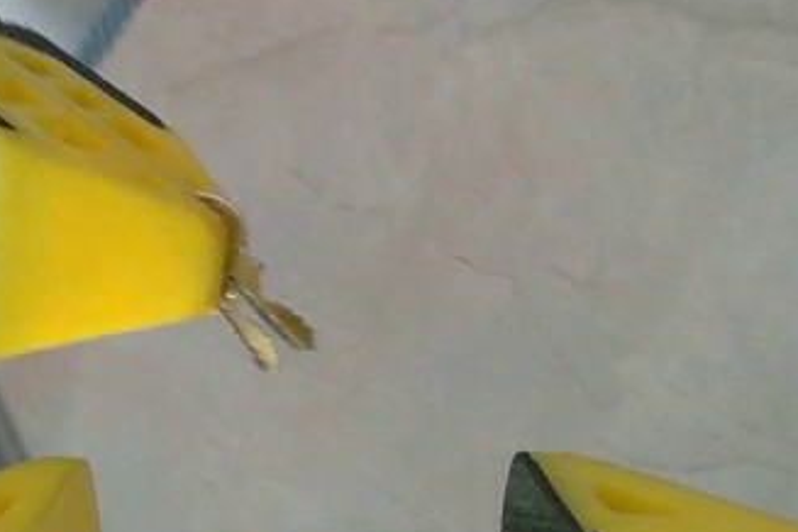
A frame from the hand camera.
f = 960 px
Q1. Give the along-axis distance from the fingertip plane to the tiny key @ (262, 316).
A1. It's 5.5 centimetres.

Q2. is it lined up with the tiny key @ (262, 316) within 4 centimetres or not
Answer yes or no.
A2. Yes.

